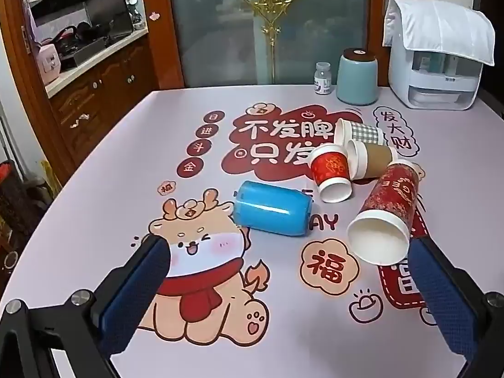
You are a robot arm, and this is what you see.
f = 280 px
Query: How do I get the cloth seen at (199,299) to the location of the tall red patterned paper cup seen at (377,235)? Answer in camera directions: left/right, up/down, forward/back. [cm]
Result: 24.1 to the right; 8.1 up; 3.5 forward
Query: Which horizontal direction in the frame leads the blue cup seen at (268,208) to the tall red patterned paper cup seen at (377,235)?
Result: right
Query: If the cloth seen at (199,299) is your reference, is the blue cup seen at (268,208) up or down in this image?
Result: up
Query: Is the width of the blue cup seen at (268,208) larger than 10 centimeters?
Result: No.
